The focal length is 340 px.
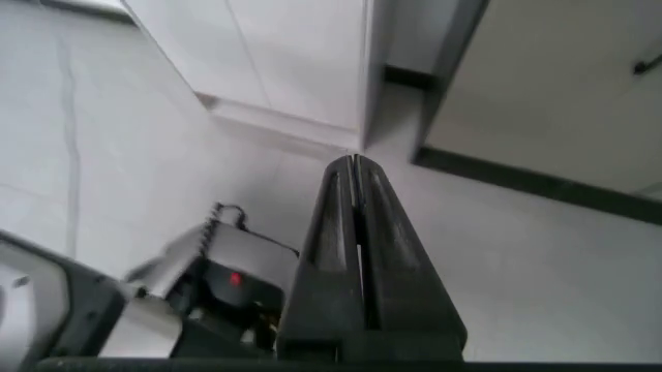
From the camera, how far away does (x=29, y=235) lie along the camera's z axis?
3.899 ft

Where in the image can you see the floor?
(103, 155)
